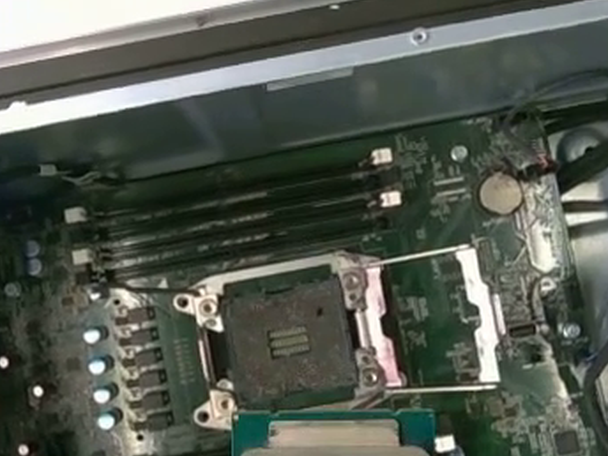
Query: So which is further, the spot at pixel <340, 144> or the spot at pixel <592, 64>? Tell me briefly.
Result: It would be the spot at pixel <340, 144>.
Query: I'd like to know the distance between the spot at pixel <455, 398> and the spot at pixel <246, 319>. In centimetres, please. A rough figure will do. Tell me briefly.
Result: I get 11 centimeters.
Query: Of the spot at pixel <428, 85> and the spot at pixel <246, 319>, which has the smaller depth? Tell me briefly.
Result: The spot at pixel <428, 85> is closer.
